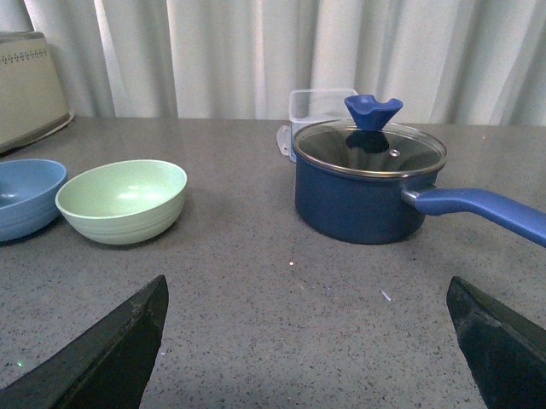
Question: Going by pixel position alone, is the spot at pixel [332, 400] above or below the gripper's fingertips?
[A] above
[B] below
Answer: B

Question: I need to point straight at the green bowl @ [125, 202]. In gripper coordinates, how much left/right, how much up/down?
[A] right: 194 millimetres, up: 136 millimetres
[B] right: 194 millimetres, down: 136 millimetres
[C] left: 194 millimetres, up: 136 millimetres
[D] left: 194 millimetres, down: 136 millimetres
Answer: D

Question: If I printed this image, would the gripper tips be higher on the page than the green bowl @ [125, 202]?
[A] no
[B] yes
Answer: A

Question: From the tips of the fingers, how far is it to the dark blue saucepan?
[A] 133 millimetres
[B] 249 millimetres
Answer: B

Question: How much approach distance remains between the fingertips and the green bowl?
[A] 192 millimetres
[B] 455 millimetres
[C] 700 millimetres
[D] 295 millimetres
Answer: D

